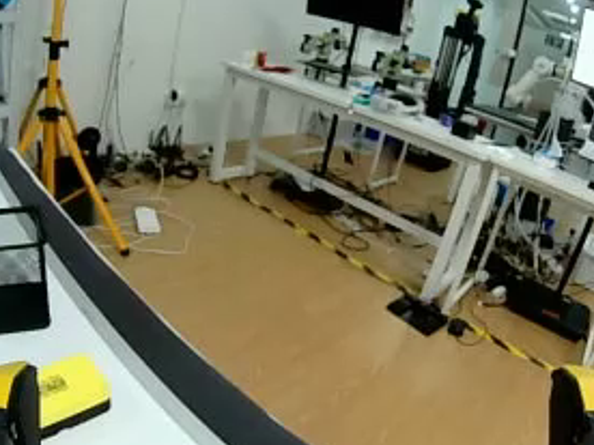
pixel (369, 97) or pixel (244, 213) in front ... Pixel (369, 97)
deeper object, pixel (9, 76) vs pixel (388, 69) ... Pixel (388, 69)
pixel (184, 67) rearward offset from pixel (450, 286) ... 0.9 m
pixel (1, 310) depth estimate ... 0.4 m
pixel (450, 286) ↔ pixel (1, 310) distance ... 1.9 m
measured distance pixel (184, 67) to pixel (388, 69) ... 1.4 m
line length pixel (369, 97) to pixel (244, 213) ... 0.9 m
